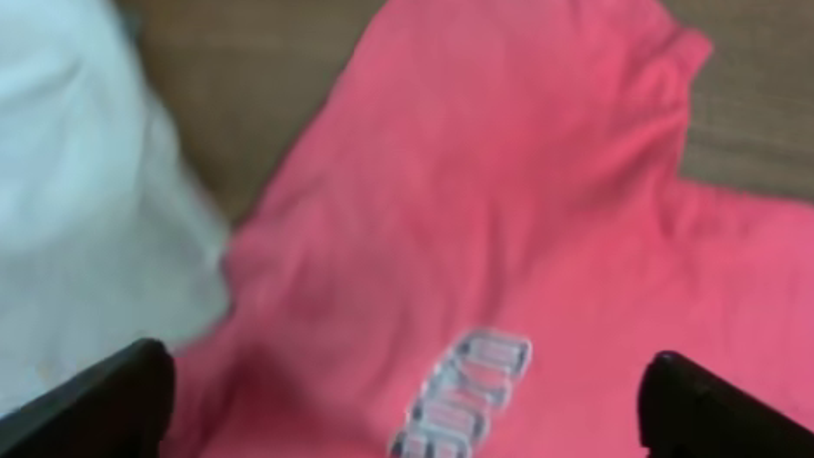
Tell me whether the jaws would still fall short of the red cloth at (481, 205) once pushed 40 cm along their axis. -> no
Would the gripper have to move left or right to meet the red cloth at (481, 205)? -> right
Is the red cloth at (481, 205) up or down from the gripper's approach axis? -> down
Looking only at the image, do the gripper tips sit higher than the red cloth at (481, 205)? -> no
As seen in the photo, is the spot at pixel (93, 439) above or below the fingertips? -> below
